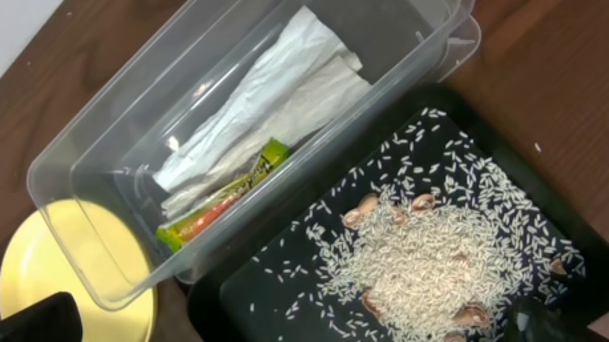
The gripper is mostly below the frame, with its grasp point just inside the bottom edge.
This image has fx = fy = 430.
Q1. side-to-side offset of the yellow plate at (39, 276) from fingertips
Give it in inches.
A1. left 10.3

Q2. How far in front of the end effector tip, along its axis, is the yellow plate? Give it in inches. Just the number.
A2. 11.4

